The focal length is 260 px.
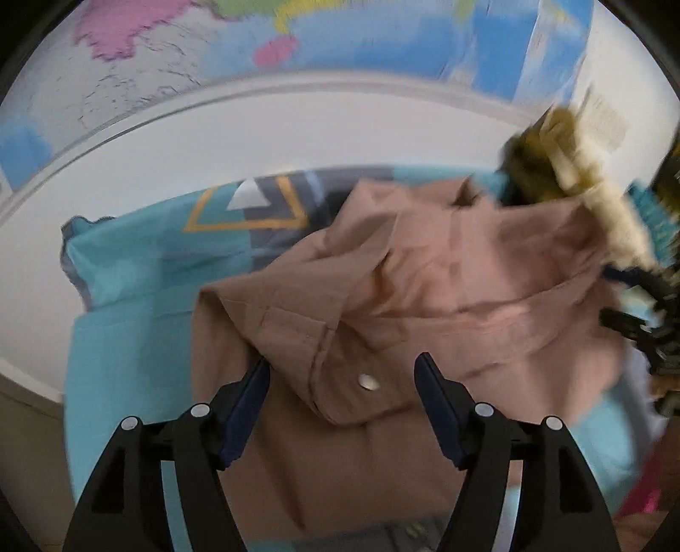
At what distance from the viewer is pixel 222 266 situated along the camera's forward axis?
0.260 m

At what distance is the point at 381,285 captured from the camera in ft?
0.556

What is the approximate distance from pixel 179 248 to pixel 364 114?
243 millimetres

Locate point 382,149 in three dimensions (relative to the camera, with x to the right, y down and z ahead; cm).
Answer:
(4.6, -15.3, 25.4)

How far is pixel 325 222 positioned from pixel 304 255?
10.2cm

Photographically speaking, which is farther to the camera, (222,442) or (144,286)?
(144,286)

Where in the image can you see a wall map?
(340, 38)

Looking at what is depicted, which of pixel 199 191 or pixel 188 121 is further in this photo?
pixel 199 191

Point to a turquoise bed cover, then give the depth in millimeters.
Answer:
(127, 322), 208 millimeters

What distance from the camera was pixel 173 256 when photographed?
0.255 metres

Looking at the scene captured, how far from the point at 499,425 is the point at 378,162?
276 mm

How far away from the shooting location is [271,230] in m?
0.276

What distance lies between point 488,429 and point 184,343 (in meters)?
0.234

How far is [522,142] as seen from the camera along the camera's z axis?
26.1 centimetres

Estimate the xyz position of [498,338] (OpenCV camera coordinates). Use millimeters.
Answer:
(112, 35, 160)

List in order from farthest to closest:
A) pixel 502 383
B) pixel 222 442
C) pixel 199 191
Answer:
pixel 199 191 → pixel 502 383 → pixel 222 442

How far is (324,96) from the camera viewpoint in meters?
0.189

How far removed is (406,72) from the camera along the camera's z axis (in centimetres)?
17.9

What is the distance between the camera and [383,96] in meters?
0.200
